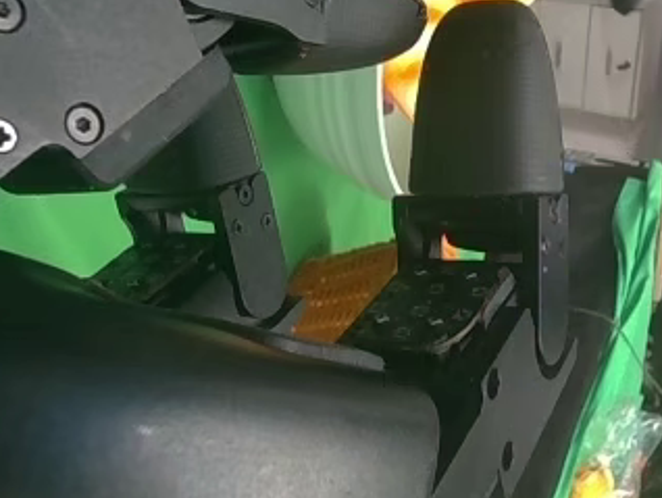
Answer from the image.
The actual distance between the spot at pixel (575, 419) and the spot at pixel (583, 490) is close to 97 mm.
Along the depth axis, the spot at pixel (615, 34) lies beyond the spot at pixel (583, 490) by 947 mm.
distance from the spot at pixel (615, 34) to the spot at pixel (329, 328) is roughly 1868 mm
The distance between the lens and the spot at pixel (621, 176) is 1354 mm.
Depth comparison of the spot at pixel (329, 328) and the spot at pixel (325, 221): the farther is the spot at pixel (325, 221).
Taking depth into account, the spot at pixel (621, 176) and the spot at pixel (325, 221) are 967 mm apart.
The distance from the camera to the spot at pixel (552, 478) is 1047 mm.
